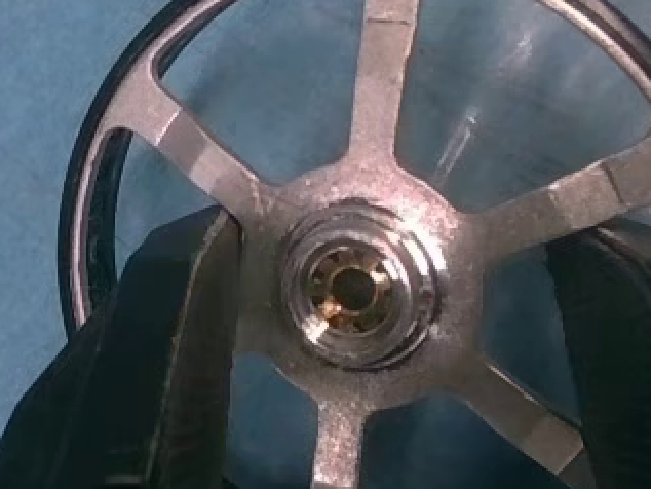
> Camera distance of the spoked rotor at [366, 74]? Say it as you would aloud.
four inches
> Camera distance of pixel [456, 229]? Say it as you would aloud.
four inches
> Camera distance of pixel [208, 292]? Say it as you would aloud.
three inches
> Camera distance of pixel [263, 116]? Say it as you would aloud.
five inches
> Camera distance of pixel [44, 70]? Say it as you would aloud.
five inches
